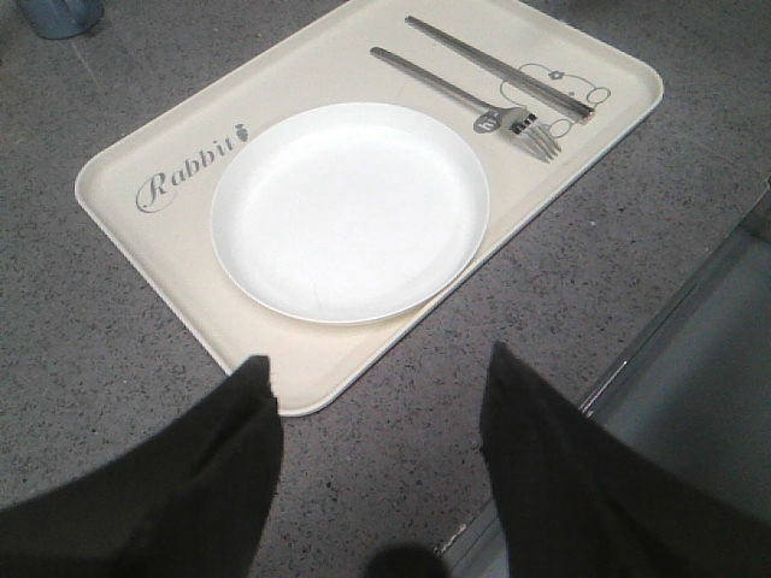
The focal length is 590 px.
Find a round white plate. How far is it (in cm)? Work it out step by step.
Pixel: (349, 213)
Opposite edges: (212, 213), (488, 213)
Size in the image = 488 - 212 = 276 px
Real size ≈ 18.1 cm
Depth = focal length · real size / size in the image = 590 · 18.1 / 276 = 38.7 cm
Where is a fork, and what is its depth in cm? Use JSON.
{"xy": [521, 125], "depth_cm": 43.6}
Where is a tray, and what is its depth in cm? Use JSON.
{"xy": [146, 189], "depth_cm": 43.2}
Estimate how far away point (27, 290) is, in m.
0.39
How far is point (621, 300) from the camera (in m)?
0.36
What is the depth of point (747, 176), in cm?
40.1
